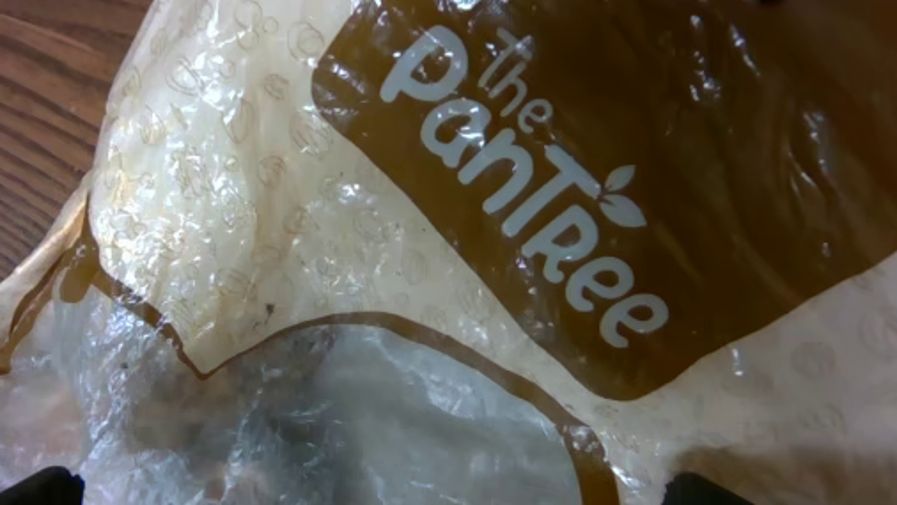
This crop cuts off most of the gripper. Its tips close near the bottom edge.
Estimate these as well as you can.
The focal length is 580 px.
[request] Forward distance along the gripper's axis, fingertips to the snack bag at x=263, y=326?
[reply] Estimated 1.7cm.
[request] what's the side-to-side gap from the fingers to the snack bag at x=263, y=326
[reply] Roughly 2.1cm to the left for the snack bag at x=263, y=326.
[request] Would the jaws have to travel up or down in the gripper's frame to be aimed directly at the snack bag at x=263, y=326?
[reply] For pointing at the snack bag at x=263, y=326, the required vertical shift in the gripper's own frame is up.
